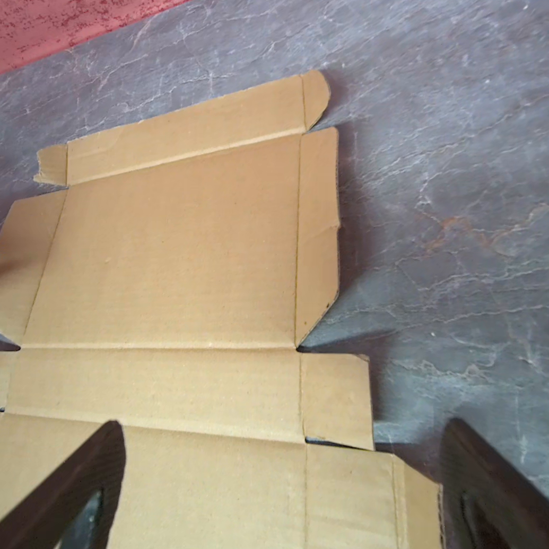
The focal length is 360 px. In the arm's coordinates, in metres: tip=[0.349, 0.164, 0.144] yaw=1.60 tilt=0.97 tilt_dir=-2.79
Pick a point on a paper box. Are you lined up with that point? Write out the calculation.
Paper box: at (171, 259)
Going straight down, the gripper lands at: (367, 425)
Offset right in the picture ≈ -0.151 m
Offset up in the picture ≈ 0.117 m
Picture right, in the arm's axes = (cos(yaw), sin(yaw)) = (cos(1.60), sin(1.60)) = (-0.029, 1.000)
Picture up, in the arm's axes = (-sin(yaw), cos(yaw)) = (-1.000, -0.029)
Move = offset right * picture right + offset up * picture up = -0.151 * (-0.029, 1.000) + 0.117 * (-1.000, -0.029) = (-0.113, -0.154) m
New position = tip + move = (0.349, 0.164) + (-0.113, -0.154) = (0.236, 0.010) m
Length of the move = sqrt((-0.113)^2 + (-0.154)^2) = 0.191 m
Lined up (within 0.02 m)? 0.191 >= 0.02, so no
